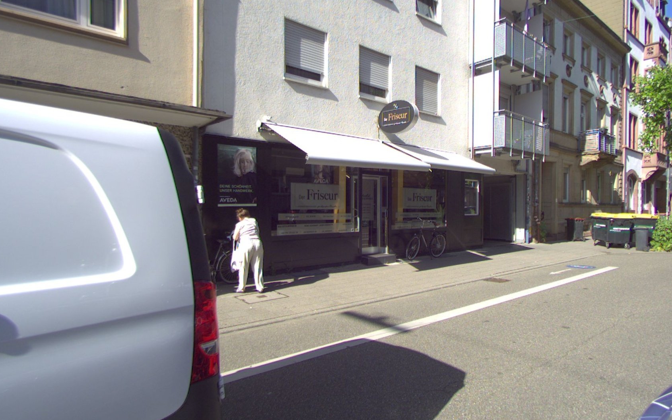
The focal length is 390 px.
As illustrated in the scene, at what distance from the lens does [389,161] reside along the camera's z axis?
8.13 m

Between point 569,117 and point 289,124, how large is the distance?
54.2ft

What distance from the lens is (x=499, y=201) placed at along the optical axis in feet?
55.1

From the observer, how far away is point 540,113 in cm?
1657

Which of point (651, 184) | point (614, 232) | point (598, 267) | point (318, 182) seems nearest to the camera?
point (318, 182)

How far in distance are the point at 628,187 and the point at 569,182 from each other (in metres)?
8.26

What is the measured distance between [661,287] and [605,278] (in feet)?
3.79

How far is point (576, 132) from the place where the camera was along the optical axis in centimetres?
1865

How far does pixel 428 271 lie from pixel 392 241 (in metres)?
1.74

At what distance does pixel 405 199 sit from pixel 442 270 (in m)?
2.56

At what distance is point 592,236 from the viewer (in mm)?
18891

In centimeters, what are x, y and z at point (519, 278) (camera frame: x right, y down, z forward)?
(414, 148, 878)

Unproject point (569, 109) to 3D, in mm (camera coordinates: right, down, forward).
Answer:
(11481, -4784, 19057)

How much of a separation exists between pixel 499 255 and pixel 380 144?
5.53 meters

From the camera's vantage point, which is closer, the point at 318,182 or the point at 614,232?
the point at 318,182

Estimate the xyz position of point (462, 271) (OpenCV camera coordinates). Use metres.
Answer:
(3.04, 1.43, 9.42)

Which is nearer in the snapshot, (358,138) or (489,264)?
(358,138)

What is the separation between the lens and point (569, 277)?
870 cm

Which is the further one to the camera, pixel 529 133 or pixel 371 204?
pixel 529 133

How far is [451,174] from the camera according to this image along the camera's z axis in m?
12.6

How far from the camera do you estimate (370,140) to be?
9858mm

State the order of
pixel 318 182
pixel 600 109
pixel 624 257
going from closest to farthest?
pixel 318 182 → pixel 624 257 → pixel 600 109

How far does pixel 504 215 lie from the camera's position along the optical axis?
54.6 ft
